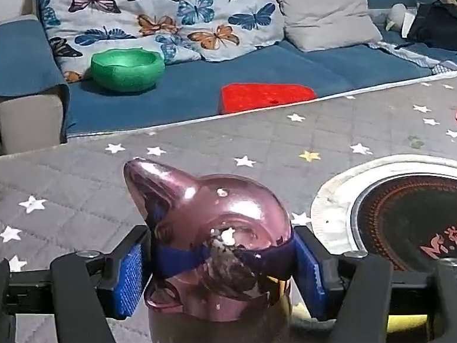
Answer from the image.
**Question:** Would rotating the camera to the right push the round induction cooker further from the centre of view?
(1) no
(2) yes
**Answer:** 1

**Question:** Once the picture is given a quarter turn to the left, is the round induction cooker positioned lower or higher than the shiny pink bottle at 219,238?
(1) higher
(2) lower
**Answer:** 1

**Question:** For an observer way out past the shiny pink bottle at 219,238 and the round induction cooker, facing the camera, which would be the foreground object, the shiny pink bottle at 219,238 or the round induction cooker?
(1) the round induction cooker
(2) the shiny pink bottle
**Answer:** 1

